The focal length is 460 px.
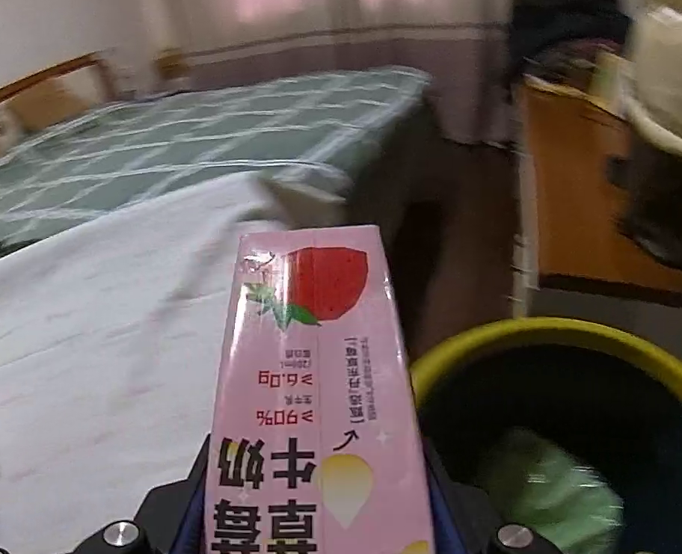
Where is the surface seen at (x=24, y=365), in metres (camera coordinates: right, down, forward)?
(-0.217, 0.055, 0.257)

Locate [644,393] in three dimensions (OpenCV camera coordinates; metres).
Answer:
(0.219, 0.075, 0.269)

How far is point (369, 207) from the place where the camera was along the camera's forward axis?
4.171 feet

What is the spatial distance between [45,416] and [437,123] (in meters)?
2.206

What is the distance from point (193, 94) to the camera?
243.7 cm

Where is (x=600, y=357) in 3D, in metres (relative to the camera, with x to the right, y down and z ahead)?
(0.187, 0.052, 0.289)

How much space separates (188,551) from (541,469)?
0.309m

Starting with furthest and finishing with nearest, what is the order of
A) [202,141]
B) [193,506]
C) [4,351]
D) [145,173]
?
[202,141] → [145,173] → [4,351] → [193,506]

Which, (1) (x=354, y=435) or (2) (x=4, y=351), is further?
(2) (x=4, y=351)

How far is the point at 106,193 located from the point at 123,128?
1.097 m

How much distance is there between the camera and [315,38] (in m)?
2.776

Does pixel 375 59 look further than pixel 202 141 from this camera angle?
Yes

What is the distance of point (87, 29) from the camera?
98.60 inches

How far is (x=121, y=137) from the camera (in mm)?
1815

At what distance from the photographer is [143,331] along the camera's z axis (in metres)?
0.268

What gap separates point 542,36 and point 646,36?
6.617ft

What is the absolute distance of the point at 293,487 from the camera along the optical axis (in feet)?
0.288

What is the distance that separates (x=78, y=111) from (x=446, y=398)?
284.0 centimetres

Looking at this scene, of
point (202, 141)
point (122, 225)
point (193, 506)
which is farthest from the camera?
point (202, 141)

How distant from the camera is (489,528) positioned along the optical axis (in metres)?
0.075

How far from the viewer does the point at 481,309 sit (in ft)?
5.066

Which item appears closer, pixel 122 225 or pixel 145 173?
pixel 122 225

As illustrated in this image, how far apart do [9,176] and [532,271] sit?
2094 millimetres
